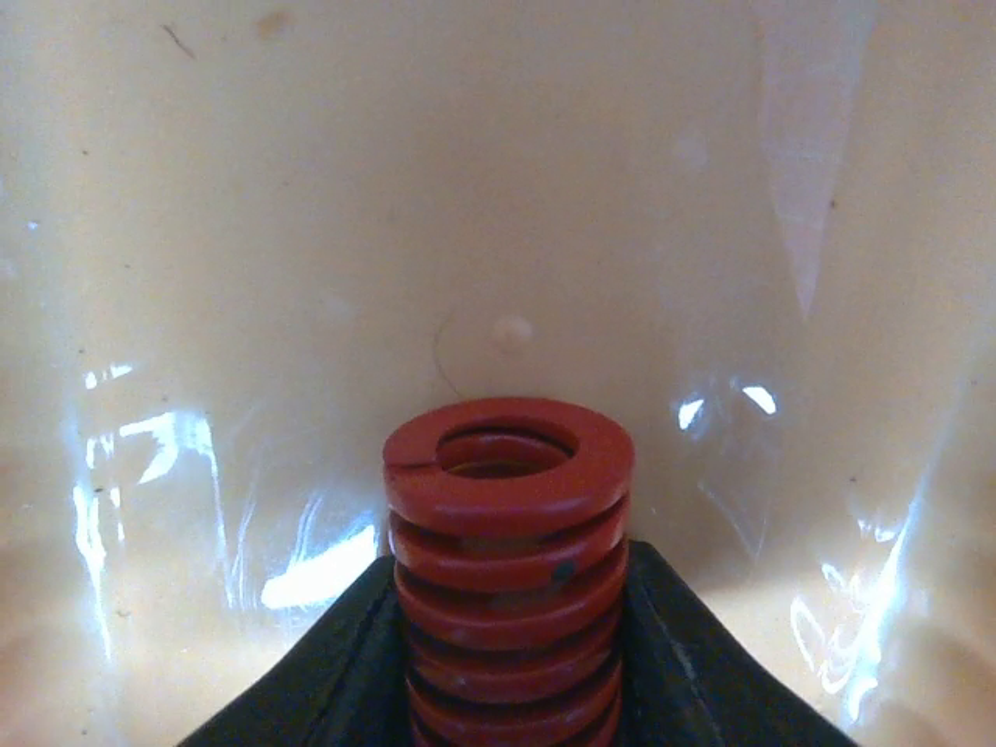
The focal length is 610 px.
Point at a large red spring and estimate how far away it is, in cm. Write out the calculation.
Pixel: (509, 489)
Edges: (396, 572), (624, 572)
Span in pixels = 624 - 396 = 228 px
Real span ≈ 2.9 cm
Depth = focal length · real span / span in pixels = 610 · 2.9 / 228 = 7.8 cm
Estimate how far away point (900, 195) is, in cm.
7.9
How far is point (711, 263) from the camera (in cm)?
8.2
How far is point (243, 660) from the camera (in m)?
0.102
